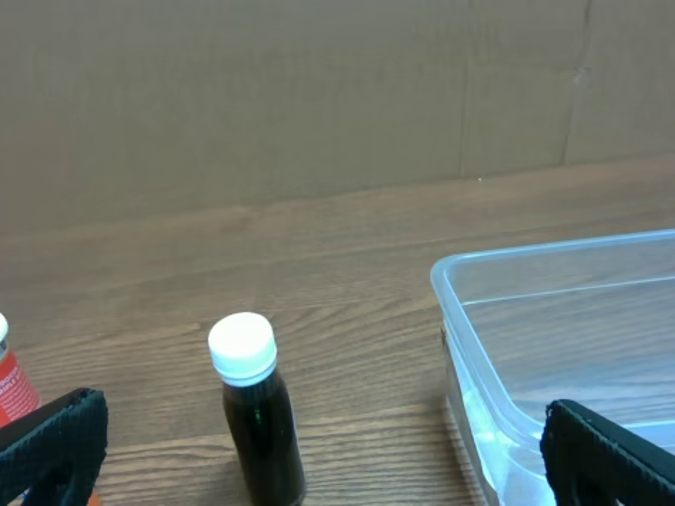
distance to the spot at [273, 225] minus distance to the spot at [110, 463] (cm)	27.5
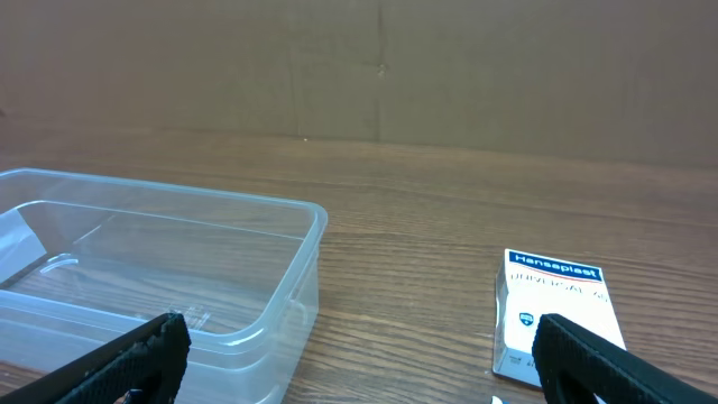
distance to the spot at [452, 108] minus distance to the spot at [300, 314] (cm)	31.7
